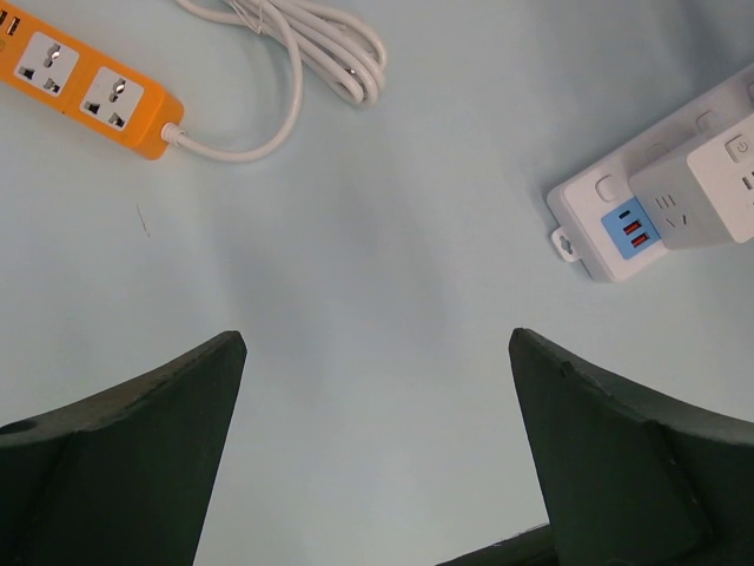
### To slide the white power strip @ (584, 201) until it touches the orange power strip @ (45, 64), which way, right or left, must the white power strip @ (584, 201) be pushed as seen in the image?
left

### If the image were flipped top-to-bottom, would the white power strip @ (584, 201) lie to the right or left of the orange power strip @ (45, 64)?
right

